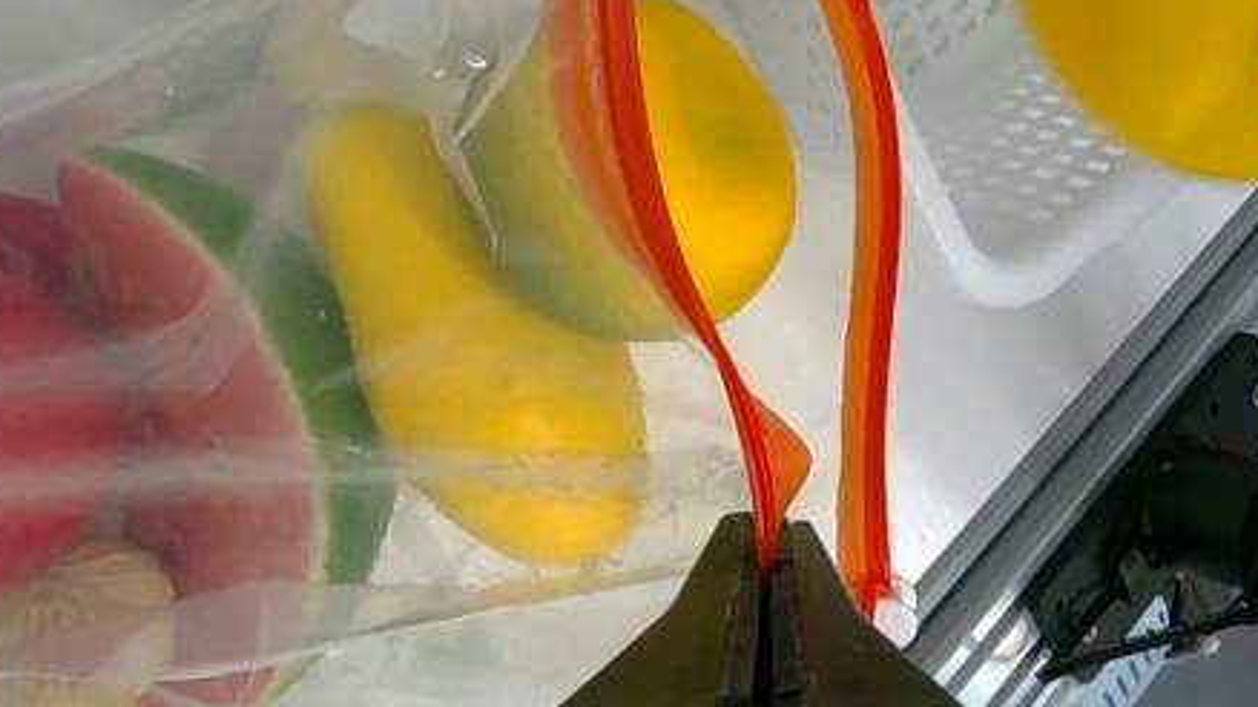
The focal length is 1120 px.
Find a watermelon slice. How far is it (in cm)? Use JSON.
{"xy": [251, 412], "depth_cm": 27.2}
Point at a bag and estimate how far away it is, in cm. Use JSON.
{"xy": [340, 343], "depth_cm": 27.5}
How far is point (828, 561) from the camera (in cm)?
12.5
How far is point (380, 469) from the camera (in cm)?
28.4
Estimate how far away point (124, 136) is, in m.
0.275
